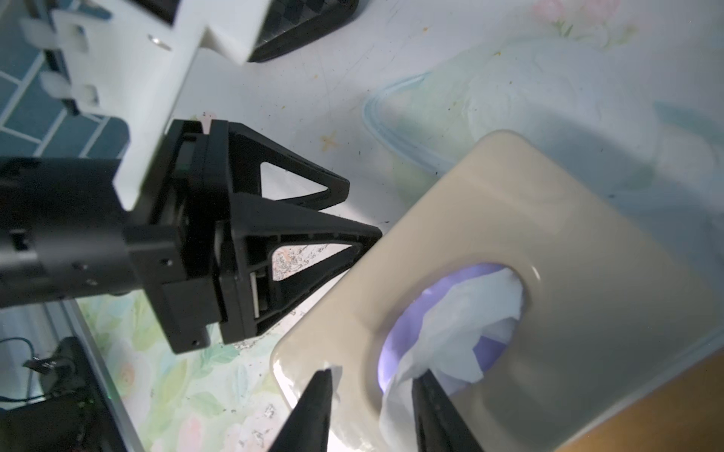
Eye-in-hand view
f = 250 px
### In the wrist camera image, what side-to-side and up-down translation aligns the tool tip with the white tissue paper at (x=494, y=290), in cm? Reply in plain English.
Needs 5.4 cm to the right and 1.9 cm up to point at the white tissue paper.

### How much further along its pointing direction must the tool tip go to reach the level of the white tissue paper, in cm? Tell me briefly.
The white tissue paper is 2.5 cm ahead.

